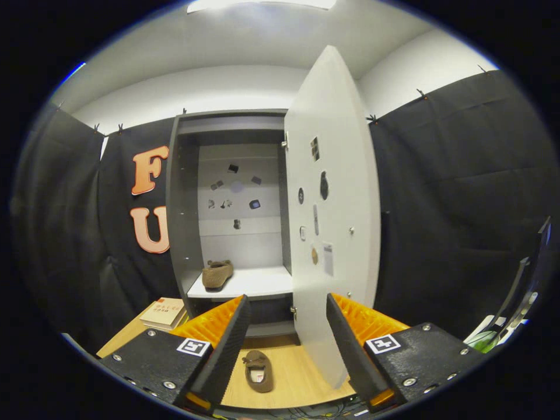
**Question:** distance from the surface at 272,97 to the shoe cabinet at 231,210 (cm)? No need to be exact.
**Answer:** ~109 centimetres

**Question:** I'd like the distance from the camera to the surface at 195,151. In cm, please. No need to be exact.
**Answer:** About 69 centimetres.

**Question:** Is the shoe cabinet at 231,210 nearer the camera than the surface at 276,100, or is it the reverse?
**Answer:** The shoe cabinet at 231,210 is closer to the camera.

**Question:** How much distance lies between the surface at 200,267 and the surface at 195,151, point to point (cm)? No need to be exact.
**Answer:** About 53 centimetres, straight-line.

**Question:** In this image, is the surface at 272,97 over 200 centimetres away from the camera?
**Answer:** no

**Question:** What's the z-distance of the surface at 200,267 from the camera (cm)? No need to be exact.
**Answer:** About 67 centimetres.

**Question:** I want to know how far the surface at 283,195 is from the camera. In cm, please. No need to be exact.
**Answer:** Approximately 72 centimetres.

